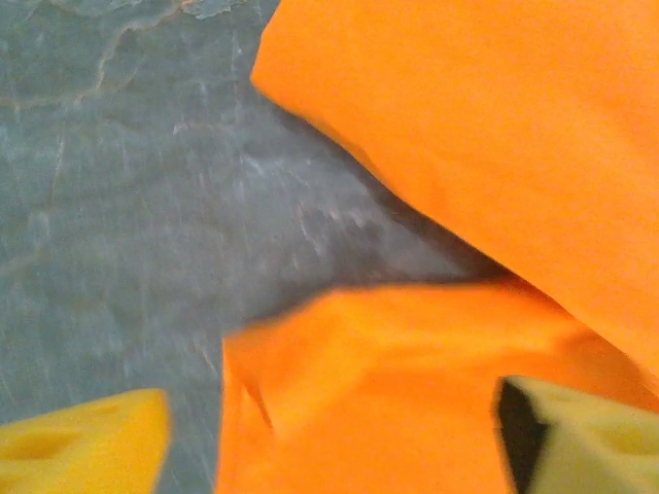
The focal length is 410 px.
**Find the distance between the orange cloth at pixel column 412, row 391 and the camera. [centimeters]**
Maybe 20.4 centimeters.

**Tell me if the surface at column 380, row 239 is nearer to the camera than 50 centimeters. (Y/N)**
Y

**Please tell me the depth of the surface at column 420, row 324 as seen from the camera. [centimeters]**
I'd estimate 15.6 centimeters.

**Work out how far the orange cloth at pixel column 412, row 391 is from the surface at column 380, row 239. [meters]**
I get 0.079 meters.

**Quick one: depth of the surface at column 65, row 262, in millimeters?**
Estimated at 221 millimeters.

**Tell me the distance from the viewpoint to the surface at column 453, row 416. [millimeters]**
I'd estimate 201 millimeters.

